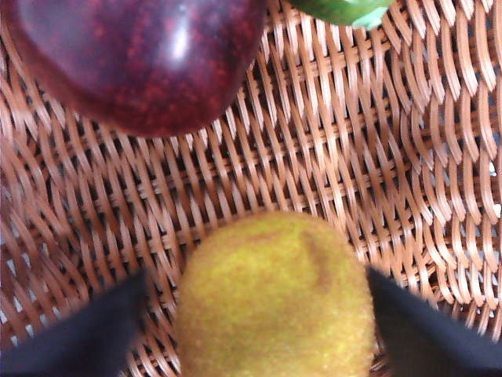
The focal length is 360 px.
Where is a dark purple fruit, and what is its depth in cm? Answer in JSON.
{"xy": [137, 59], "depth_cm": 7.1}
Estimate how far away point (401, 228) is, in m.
0.141
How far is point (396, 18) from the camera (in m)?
0.123
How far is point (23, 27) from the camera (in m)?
0.070
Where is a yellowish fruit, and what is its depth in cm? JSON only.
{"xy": [274, 301], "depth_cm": 8.8}
